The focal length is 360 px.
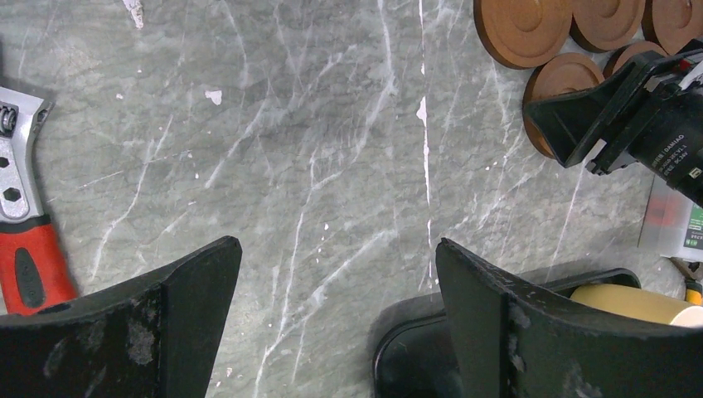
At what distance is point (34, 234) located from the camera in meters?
0.232

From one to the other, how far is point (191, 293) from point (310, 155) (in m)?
0.208

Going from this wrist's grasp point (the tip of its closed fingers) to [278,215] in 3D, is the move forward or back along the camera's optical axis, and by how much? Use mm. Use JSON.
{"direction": "forward", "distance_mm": 146}

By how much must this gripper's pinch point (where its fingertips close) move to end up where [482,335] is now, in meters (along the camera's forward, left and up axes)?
(-0.051, -0.043, -0.020)

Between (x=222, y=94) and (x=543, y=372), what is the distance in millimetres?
270

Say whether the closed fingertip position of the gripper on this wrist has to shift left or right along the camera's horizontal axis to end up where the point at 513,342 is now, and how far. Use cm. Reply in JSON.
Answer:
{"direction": "right", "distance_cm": 4.3}

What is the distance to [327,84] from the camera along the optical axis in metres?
0.297

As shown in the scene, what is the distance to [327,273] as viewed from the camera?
315 millimetres

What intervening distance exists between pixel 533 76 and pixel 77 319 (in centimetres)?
40.5

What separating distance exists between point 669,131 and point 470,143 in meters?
0.147

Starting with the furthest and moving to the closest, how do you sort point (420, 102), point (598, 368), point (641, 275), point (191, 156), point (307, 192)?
point (641, 275) > point (420, 102) > point (307, 192) > point (191, 156) > point (598, 368)

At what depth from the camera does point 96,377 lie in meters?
0.064

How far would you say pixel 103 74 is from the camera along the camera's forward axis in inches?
9.69

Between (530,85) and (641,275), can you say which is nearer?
(530,85)

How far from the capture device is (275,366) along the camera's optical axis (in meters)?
0.308

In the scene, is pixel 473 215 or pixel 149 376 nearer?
pixel 149 376

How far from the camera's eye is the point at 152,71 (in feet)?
0.839

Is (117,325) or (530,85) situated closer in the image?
(117,325)

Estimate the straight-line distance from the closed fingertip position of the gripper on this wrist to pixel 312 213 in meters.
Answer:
0.158

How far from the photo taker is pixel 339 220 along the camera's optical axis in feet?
1.029

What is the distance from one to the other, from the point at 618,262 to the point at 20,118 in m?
0.591

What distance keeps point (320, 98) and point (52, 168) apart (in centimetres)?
19.8

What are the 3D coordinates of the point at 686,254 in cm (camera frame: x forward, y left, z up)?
(41.0, -38.9, -6.1)

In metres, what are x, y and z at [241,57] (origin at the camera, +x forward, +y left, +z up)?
(0.274, 0.084, 0.110)

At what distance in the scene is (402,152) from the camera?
0.326 m

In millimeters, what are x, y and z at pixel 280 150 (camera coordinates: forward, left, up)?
(291, 57, 41)

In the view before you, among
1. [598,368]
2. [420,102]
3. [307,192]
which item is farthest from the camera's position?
[420,102]
